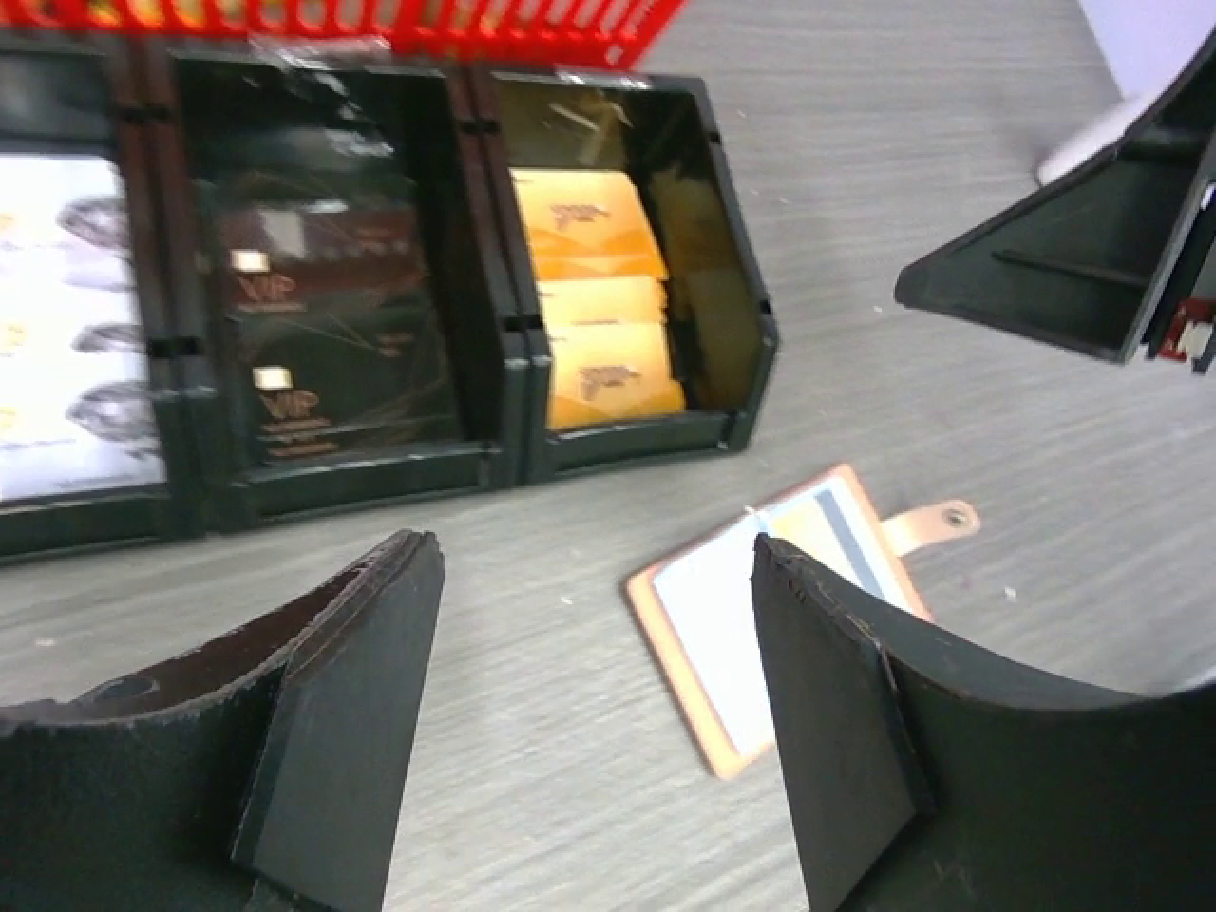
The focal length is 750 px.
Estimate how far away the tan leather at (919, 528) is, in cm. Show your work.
True size ≈ 4.9 cm
Edges: (887, 538), (975, 512)
Apparent size = √((975 - 887)² + (538 - 512)²) = 92 px
Distance = focal length · true size / apparent size = 750 · 4.9 / 92 = 39.9 cm
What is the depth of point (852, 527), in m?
0.42
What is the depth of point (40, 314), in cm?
27.6
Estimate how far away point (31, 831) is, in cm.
4.7
